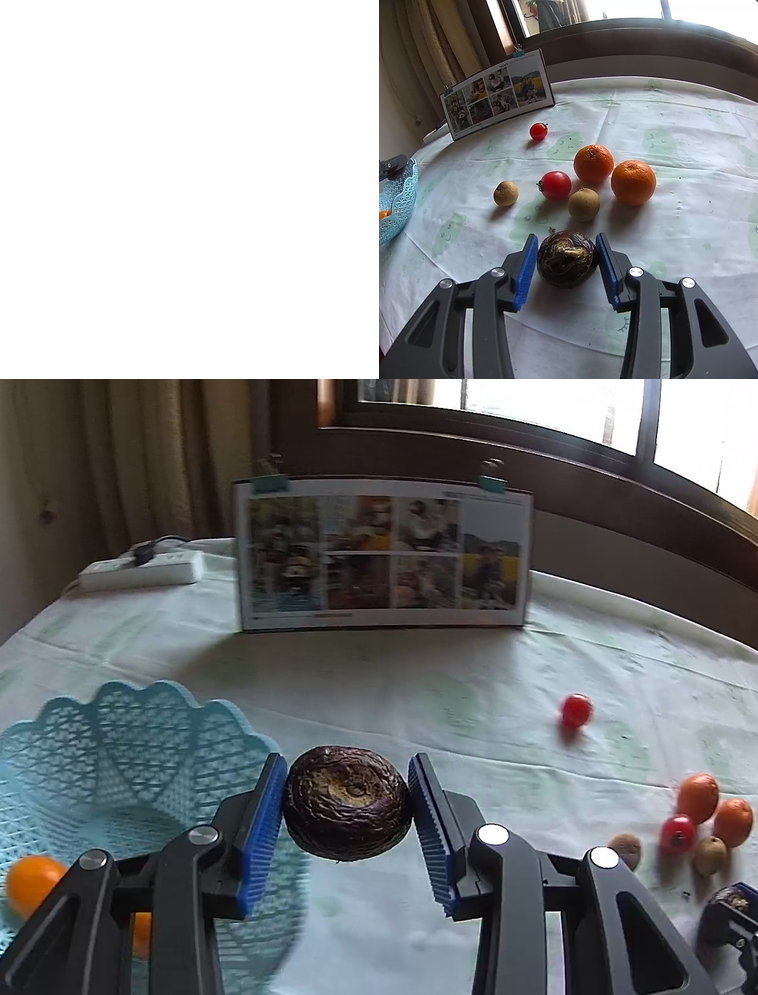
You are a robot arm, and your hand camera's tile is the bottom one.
Q1. Is the blue lattice basket at column 60, row 758 nearer to the camera than the wrinkled dark fruit at column 346, row 808, or the other way round?
A1. That's the wrinkled dark fruit.

Q2. What is the true 3D distance from the wrinkled dark fruit at column 346, row 808 to the blue lattice basket at column 60, row 758? No need to be exact.
A2. Just about 20 cm.

Q3. which one closer to camera, the spot at column 289, row 930 or the spot at column 252, row 872?
A3. Should be the spot at column 252, row 872.

Q4. Which has the larger distance to the camera, the spot at column 414, row 666 or the spot at column 570, row 399?
A4. Probably the spot at column 570, row 399.

Q5. What's the z-distance of the spot at column 161, row 506 from the camera? No need to be exact.
A5. Maybe 61 cm.

Q6. As seen in the photo, which lies farther from the camera: the spot at column 268, row 420 or the spot at column 442, row 910?
A6. Probably the spot at column 268, row 420.

